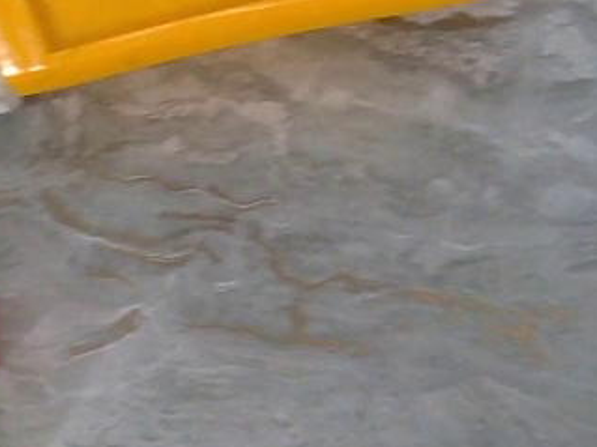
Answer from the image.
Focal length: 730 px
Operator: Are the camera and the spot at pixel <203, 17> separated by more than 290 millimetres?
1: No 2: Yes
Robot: 1
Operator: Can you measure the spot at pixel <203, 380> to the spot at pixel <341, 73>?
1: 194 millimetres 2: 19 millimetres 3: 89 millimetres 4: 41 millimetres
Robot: 3
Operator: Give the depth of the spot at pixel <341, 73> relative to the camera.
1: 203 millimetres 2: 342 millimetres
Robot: 1
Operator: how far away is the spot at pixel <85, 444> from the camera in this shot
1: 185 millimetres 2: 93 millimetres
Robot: 1
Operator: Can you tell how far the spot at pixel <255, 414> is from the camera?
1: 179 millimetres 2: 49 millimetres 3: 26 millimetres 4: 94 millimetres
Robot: 1
